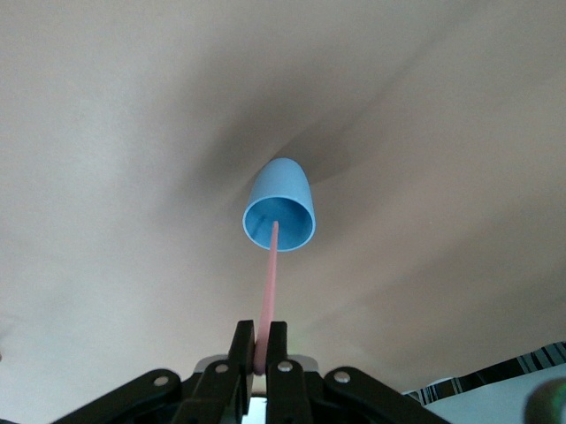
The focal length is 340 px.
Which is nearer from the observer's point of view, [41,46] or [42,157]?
[41,46]

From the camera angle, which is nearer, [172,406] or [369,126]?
[172,406]

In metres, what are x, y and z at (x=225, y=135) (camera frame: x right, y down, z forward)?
(-0.071, -0.094, 0.413)

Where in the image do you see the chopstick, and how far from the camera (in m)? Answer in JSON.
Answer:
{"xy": [268, 291], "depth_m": 0.201}

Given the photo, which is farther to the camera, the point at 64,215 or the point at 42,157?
the point at 64,215

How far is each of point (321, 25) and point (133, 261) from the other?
1.432 ft

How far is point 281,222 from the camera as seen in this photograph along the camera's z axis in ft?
1.348

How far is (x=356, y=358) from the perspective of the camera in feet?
2.326

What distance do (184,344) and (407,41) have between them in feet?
2.114

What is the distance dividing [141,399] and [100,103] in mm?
382

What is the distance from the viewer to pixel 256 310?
0.614 m

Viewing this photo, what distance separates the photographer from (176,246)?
52.3 cm

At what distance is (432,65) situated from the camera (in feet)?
1.176

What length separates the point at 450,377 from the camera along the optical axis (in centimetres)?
74.7

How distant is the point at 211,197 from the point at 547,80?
41.4 centimetres

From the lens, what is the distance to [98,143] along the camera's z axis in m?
0.420

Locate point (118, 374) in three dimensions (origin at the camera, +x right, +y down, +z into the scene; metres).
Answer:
(-0.381, 0.369, 0.777)

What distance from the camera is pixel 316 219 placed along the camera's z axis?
19.22 inches
